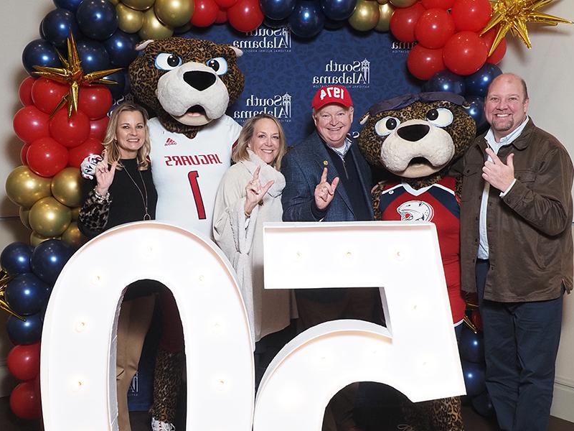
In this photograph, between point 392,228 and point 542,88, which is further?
point 542,88

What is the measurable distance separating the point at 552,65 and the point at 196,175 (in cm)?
195

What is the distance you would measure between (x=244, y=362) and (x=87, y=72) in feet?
5.36

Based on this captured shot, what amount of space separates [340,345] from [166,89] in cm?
147

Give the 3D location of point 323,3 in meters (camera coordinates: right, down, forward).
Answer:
(0.19, -1.07, 3.16)

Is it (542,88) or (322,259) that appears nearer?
(322,259)

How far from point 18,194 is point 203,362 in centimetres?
153

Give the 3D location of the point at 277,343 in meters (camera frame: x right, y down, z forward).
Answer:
(-0.05, 0.62, 3.01)

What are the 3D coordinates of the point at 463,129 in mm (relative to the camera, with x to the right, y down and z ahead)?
(816, -395, 2881)

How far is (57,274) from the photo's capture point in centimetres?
285

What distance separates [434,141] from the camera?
2.79 meters

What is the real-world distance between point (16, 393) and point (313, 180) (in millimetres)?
1806

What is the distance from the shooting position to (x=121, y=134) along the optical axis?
276 cm

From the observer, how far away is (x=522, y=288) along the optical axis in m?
2.74

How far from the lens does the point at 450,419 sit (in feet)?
8.85

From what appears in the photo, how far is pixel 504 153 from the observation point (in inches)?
111

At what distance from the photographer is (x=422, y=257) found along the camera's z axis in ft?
6.45

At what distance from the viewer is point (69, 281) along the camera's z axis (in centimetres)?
195

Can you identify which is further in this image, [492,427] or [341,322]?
[492,427]

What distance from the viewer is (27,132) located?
2919 millimetres

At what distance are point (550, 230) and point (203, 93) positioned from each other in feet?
5.31
